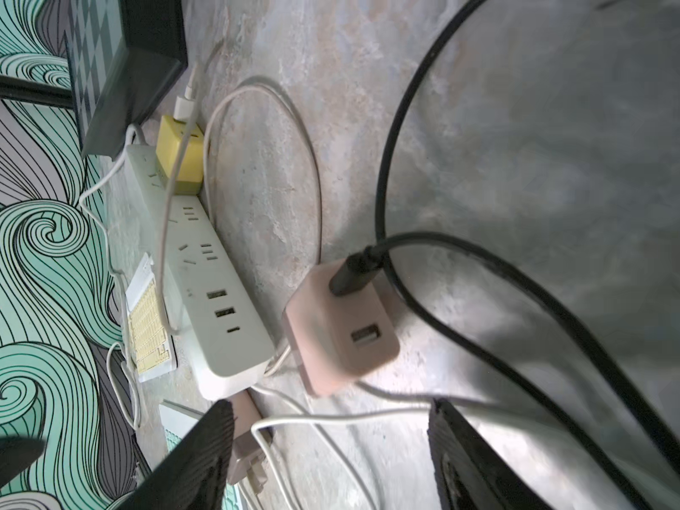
Between point (x=412, y=138) and point (x=295, y=17), the one that lies farther from the camera is point (x=295, y=17).
The z-distance from the camera to point (x=261, y=252) is 18.4 cm.
Point (x=314, y=90) has a depth from the camera of 13.6 cm.
From point (x=412, y=138) to point (x=295, y=17) it is 8.9 cm.
For point (x=559, y=396) versus point (x=379, y=179), closer to the camera is point (x=559, y=396).
Point (x=379, y=179) and point (x=314, y=90) are 5.6 cm apart.
